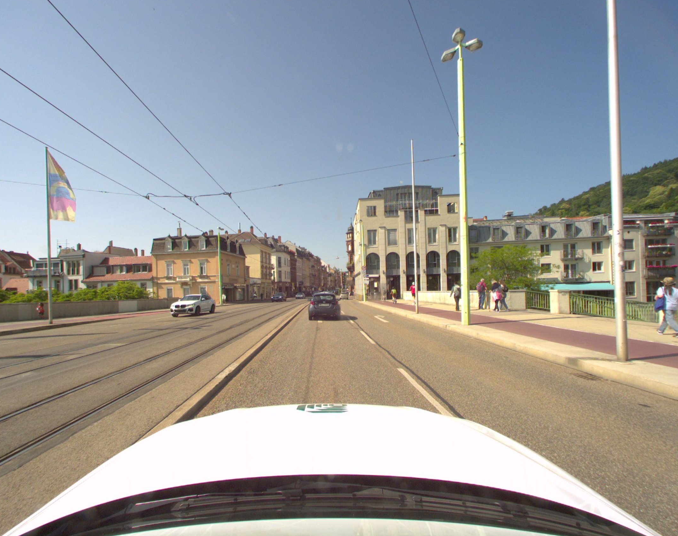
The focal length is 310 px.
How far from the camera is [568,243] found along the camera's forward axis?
148ft

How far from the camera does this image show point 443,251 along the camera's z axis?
1775 inches

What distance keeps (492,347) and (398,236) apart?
3767 cm

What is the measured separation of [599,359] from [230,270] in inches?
1965

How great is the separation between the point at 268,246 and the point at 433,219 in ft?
130

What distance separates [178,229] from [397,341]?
54.5 metres

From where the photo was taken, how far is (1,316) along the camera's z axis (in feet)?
56.8

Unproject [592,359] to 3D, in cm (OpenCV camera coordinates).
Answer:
(471, 170, 604)

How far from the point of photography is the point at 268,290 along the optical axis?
232 feet

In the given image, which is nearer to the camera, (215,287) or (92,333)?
(92,333)

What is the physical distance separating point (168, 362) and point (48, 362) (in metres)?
2.99

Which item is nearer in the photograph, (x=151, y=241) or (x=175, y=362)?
(x=175, y=362)

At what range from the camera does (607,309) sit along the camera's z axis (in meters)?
17.9

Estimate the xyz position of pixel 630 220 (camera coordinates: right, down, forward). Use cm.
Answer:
(3988, -625, 4602)

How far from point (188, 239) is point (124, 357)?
44.2 meters

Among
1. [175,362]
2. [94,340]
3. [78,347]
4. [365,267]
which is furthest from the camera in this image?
[365,267]

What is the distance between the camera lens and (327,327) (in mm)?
13121

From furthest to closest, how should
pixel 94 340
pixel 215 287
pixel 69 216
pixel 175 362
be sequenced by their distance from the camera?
pixel 215 287 > pixel 69 216 > pixel 94 340 > pixel 175 362

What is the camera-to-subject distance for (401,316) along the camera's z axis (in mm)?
18784

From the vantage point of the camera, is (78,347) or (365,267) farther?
(365,267)

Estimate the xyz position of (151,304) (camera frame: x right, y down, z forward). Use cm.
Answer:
(-2035, 392, 3173)

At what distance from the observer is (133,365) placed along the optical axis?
20.1 ft

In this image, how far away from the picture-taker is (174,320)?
724 inches
